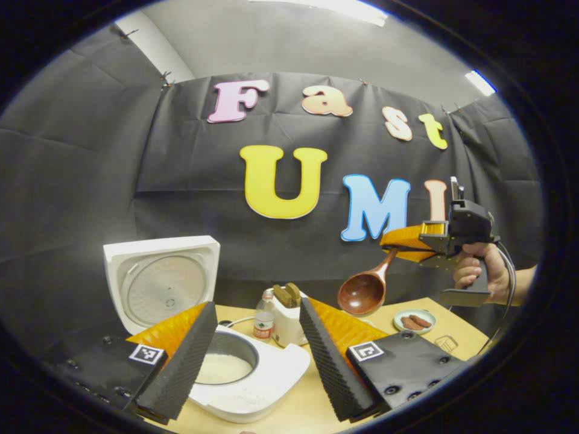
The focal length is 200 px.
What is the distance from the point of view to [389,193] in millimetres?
820

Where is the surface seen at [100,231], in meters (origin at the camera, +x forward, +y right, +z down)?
(0.471, -0.719, 0.060)

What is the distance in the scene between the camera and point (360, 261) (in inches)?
32.20

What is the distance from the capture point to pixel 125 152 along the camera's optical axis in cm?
57.9

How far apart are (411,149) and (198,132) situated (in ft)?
3.562

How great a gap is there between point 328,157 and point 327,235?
1.262ft

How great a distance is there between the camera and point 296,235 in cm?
78.9

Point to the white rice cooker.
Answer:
[256,386]

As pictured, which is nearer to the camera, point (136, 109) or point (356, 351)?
point (356, 351)

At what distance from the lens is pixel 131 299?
228 mm

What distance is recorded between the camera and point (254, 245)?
771 mm

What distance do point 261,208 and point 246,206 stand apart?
0.060m

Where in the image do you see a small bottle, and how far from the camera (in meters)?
[263, 319], 0.537 meters

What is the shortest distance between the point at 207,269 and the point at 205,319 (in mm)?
330

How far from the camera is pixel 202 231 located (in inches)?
29.24

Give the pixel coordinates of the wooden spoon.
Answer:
(365, 293)

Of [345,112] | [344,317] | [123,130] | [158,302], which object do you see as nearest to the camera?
[344,317]

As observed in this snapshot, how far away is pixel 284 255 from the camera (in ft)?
2.576

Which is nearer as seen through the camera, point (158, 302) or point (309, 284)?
point (158, 302)

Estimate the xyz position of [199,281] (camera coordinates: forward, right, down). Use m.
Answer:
(0.394, -0.207, 0.174)
